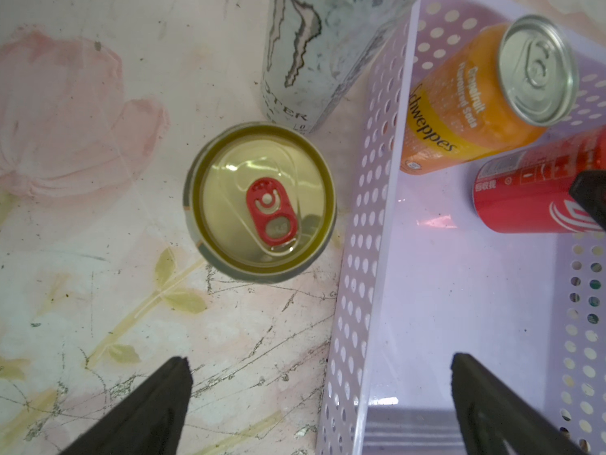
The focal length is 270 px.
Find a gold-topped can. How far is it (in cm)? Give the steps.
Location: (258, 186)
Opposite edges: (251, 280), (269, 124)
Size in pixels = √((269 - 251)² + (280 - 124)²) = 157 px
Real size ≈ 5.6 cm
Distance = focal length · real size / size in pixels = 270 · 5.6 / 157 = 9.6 cm
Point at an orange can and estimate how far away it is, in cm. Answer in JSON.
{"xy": [499, 93], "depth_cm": 13.7}
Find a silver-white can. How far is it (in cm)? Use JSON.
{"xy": [331, 18], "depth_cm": 9.8}
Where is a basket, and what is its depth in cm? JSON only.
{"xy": [545, 305], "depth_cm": 28.3}
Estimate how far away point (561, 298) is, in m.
0.277
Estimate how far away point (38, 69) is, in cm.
18.2
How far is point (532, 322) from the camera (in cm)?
27.8
